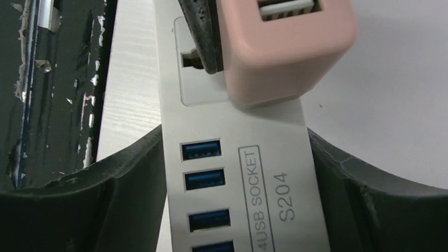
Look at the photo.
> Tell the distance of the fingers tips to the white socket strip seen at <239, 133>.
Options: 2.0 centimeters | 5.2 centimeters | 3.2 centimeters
5.2 centimeters
